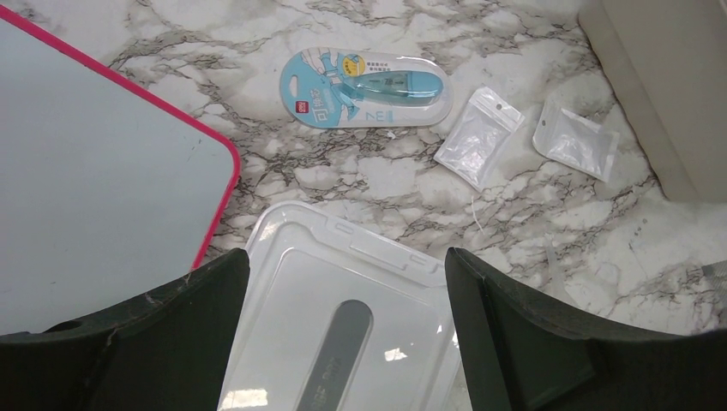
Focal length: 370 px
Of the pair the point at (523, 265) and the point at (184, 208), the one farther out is the point at (523, 265).
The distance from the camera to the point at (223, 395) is 294 millimetres.
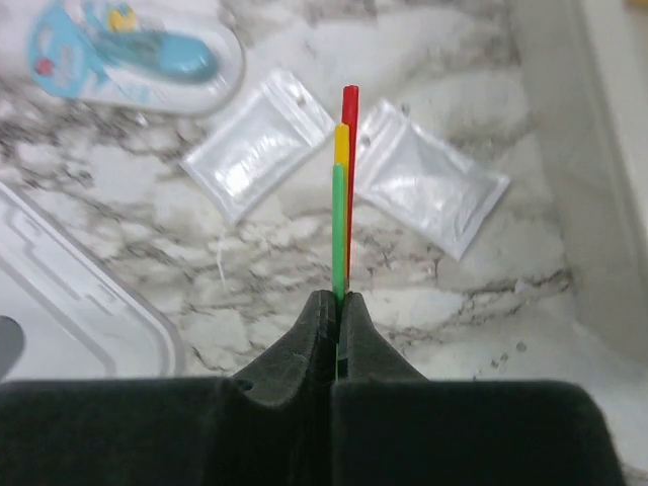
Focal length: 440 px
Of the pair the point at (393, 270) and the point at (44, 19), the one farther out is the point at (44, 19).
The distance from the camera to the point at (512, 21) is 272 millimetres.
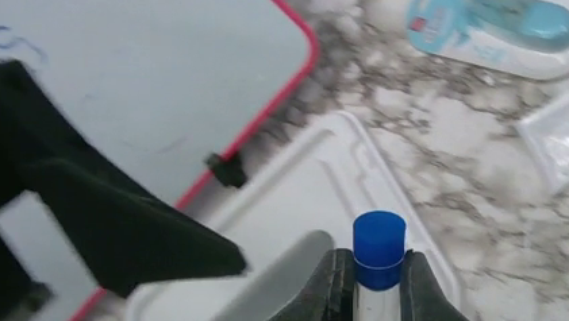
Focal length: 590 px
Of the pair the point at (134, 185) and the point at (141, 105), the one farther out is the point at (141, 105).
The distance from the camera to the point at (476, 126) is 394 millimetres.
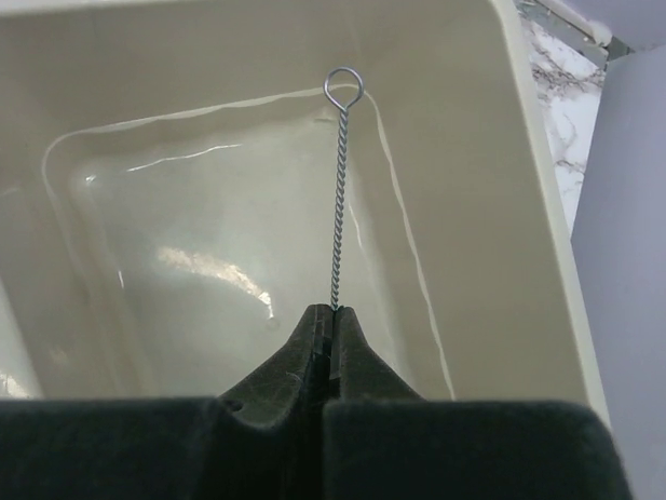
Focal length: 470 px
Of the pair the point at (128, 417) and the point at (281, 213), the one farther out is the point at (281, 213).
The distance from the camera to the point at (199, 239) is 280 millimetres.
